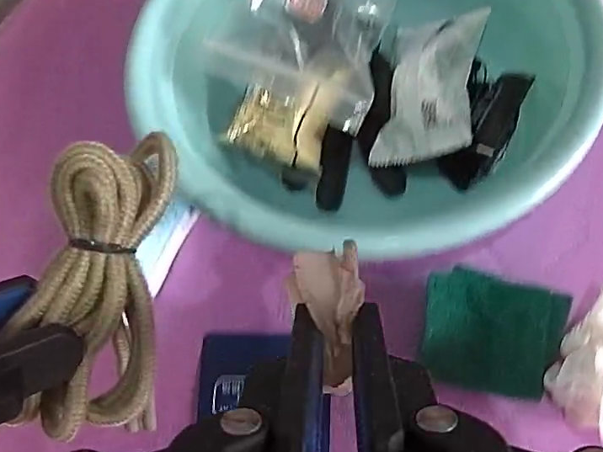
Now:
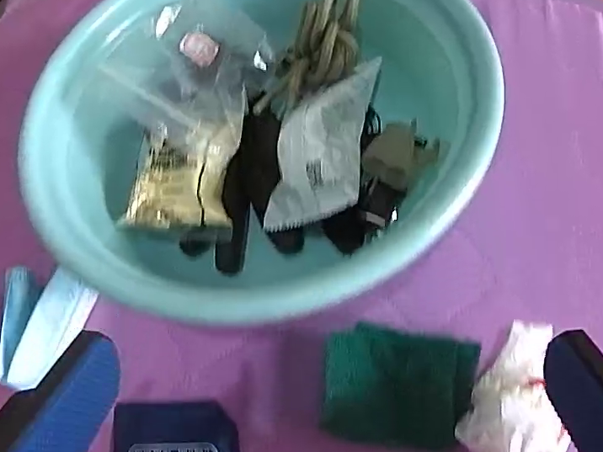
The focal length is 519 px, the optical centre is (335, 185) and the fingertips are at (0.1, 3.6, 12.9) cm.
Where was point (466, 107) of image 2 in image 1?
[582, 64]
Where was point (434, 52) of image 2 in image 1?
[545, 6]
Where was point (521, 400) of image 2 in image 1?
out of view
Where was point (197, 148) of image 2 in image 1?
[308, 82]
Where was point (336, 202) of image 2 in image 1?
[449, 142]
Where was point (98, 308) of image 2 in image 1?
[195, 234]
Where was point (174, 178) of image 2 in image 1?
[278, 108]
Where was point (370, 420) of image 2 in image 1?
[467, 361]
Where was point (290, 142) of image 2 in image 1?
[405, 79]
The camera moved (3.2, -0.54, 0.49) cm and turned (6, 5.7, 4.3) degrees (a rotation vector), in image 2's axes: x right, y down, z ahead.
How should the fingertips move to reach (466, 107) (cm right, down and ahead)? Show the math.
In image 1: (582, 64)
Lens distortion: too large to triangulate
Depth by eye ~ 26.0 cm
Right of the camera ~ 6.8 cm
Down from the camera ~ -4.0 cm
From the fingertips = (right, down, depth) - fingertips = (6.8, -4.0, 26.0) - (0.1, 3.6, 12.9) = (6.7, -7.6, 13.1) cm
Between the fingers? no
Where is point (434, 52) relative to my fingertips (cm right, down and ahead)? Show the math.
In image 1: (545, 6)
Lens distortion: too large to triangulate
Depth by eye ~ 30.5 cm
Right of the camera ~ 6.0 cm
Down from the camera ~ -8.1 cm
From the fingertips = (right, down, depth) - fingertips = (6.0, -8.1, 30.5) - (0.1, 3.6, 12.9) = (5.9, -11.7, 17.6) cm
Between the fingers? no
